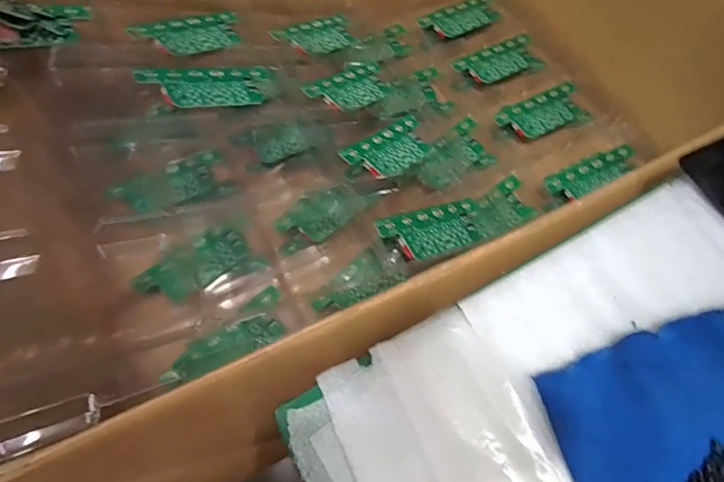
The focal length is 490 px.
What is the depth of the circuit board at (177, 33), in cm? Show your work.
Edges: (130, 35), (237, 17)
True size ≈ 12.1 cm
Apparent size = √((237 − 130)² + (35 − 17)²) = 109 px
Distance from the camera = focal length × true size ÷ apparent size = 490 × 12.1 ÷ 109 = 54.4 cm
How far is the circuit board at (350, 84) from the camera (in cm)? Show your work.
Edges: (309, 98), (379, 66)
True size ≈ 9.2 cm
Apparent size = √((379 − 309)² + (98 − 66)²) = 77 px
Distance from the camera = focal length × true size ÷ apparent size = 490 × 9.2 ÷ 77 = 58.5 cm
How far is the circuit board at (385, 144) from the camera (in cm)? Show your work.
Edges: (345, 163), (419, 122)
True size ≈ 9.5 cm
Apparent size = √((419 − 345)² + (163 − 122)²) = 85 px
Distance from the camera = focal length × true size ÷ apparent size = 490 × 9.5 ÷ 85 = 54.8 cm
